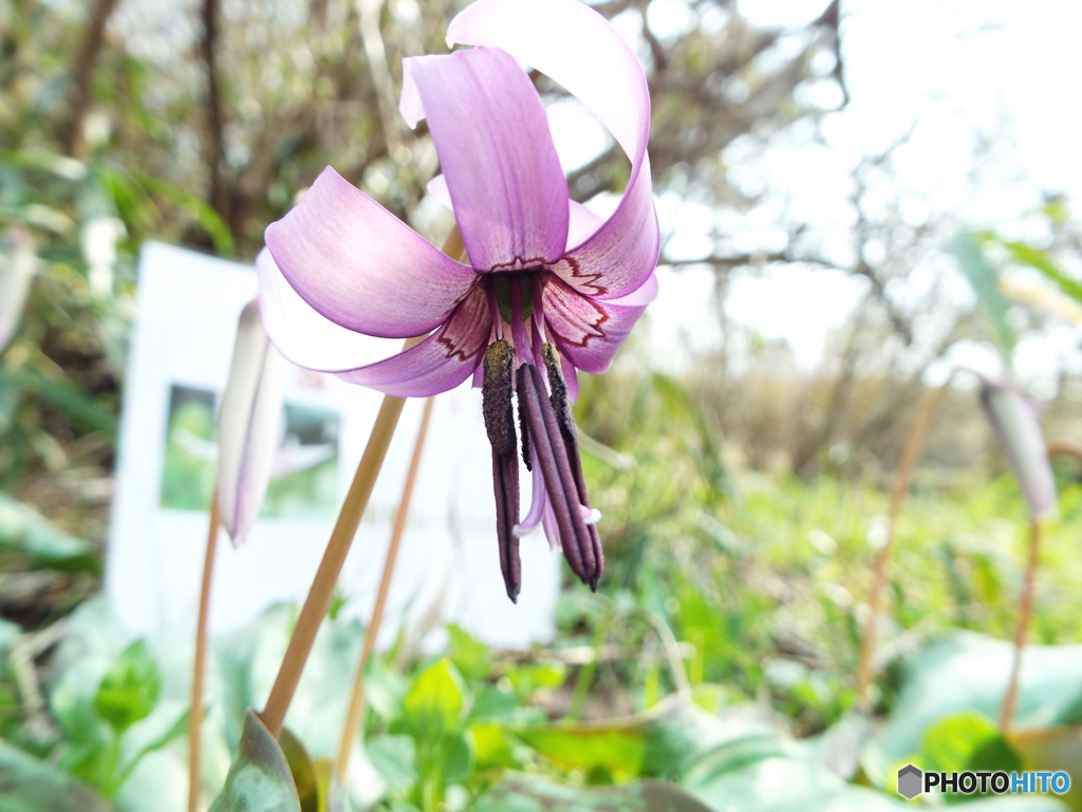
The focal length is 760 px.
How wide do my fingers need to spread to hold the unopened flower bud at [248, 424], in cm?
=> 1.2
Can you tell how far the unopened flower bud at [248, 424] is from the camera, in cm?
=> 15.4
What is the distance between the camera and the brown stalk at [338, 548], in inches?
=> 5.1
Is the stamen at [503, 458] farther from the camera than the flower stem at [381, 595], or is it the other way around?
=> flower stem
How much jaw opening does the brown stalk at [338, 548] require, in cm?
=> 0.3
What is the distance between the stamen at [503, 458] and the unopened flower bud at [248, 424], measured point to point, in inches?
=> 2.2
